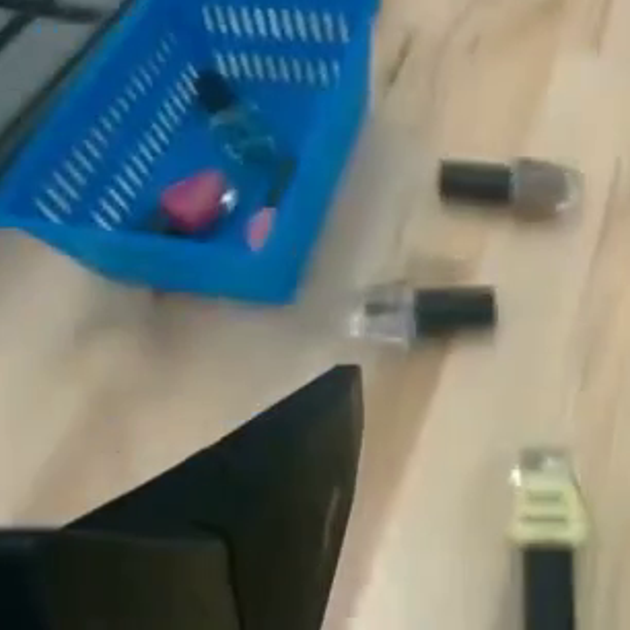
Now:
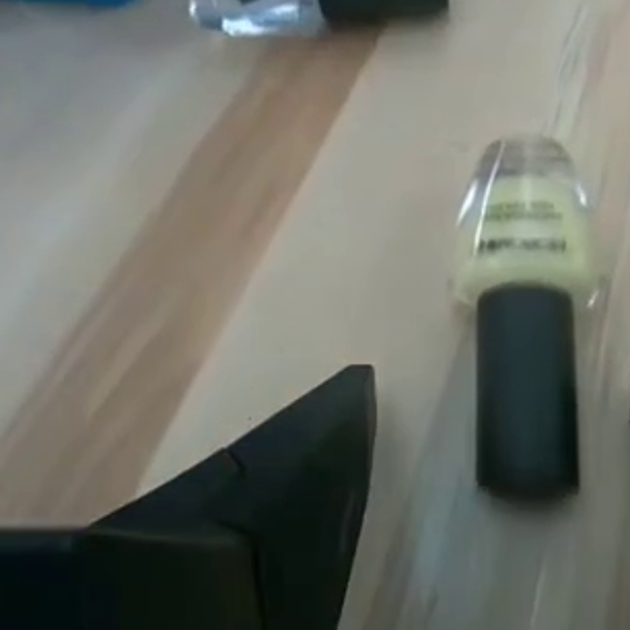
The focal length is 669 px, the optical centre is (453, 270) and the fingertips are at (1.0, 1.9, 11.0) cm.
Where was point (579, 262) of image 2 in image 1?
[574, 528]
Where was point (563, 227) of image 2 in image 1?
[565, 508]
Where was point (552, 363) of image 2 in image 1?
[562, 601]
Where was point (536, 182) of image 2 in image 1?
[554, 474]
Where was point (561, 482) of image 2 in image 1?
out of view
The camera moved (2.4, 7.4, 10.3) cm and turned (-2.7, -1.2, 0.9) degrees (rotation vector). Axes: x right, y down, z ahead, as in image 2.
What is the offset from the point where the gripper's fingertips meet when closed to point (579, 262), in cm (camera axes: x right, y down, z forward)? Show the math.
In image 1: (574, 528)
Lens distortion: small
Corrected for the turn = (574, 528) rotated by (2.7, 1.2, -0.9) degrees = (590, 491)
Disparity in y = 491 − 262 = 229 px
Pixels from centre = 491 − 270 = 221 px
Depth = (focal length × move down − pixels from centre × move ahead) ÷ disparity = (669 × 7.4 − 221 × 10.3) ÷ 229 = (4950.6 − 2276.3) ÷ 229 = 2674.3 ÷ 229 = 11.7 cm
Right of the camera = (x − centre x) × depth ÷ focal length = (579 − 453) × 11.7 ÷ 669 = 2.2 cm
Down from the camera = (y − centre y) × depth ÷ focal length = (262 − 270) × 11.7 ÷ 669 = -0.1 cm
From the fingertips = (right, down, depth) − fingertips = (2.2, -0.1, 11.7) − (1.0, 1.9, 11.0) = (1.2, -2.0, 0.7) cm
Between the fingers? maybe
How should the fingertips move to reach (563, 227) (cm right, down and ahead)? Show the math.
In image 1: (565, 508)
Lens distortion: small
Corrected for the turn = (565, 508) rotated by (2.7, 1.2, -0.9) degrees = (581, 472)
Disparity in y = 472 − 227 = 245 px
Pixels from centre = 472 − 270 = 202 px
Depth = (focal length × move down − pixels from centre × move ahead) ÷ disparity = (669 × 7.4 − 202 × 10.3) ÷ 245 = (4950.6 − 2080.6) ÷ 245 = 2870 ÷ 245 = 11.7 cm
Right of the camera = (x − centre x) × depth ÷ focal length = (563 − 453) × 11.7 ÷ 669 = 1.9 cm
Down from the camera = (y − centre y) × depth ÷ focal length = (227 − 270) × 11.7 ÷ 669 = -0.8 cm
From the fingertips = (right, down, depth) − fingertips = (1.9, -0.8, 11.7) − (1.0, 1.9, 11.0) = (0.9, -2.7, 0.7) cm
Between the fingers? no
